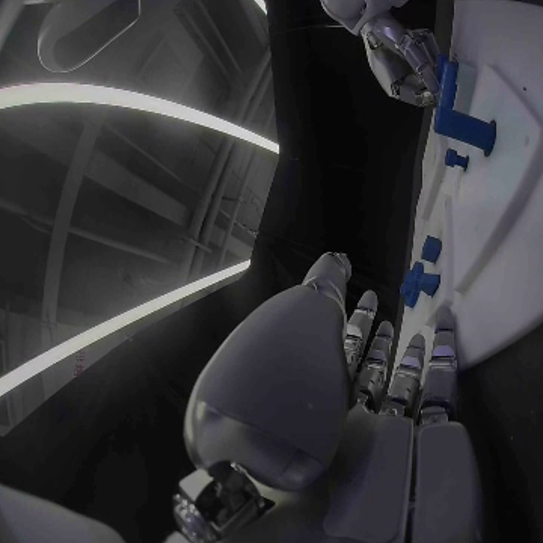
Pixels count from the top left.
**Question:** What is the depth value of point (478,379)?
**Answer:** 5.8 cm.

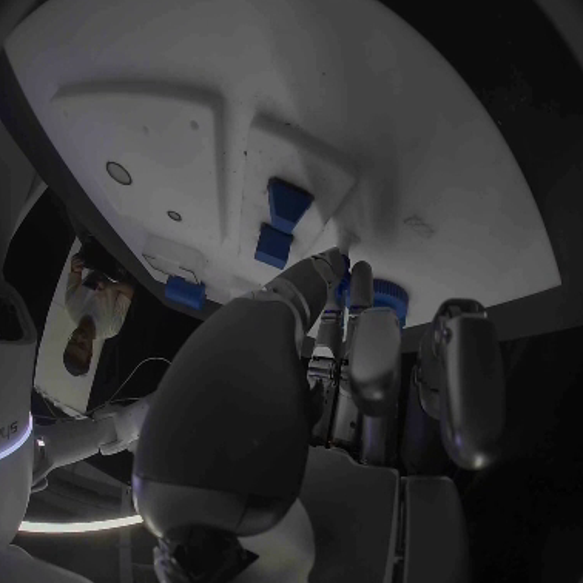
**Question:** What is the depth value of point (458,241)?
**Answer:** 10.4 cm.

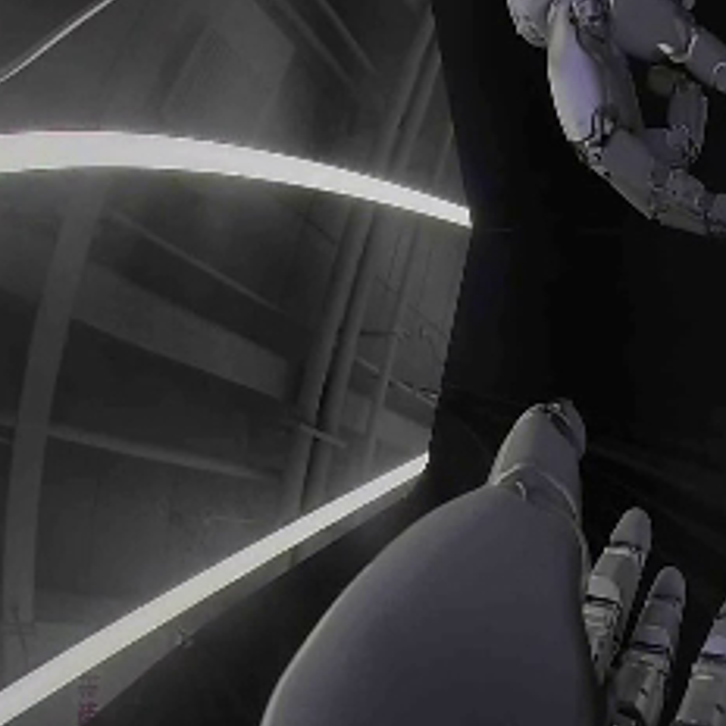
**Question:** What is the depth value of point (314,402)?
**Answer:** 256.6 cm.

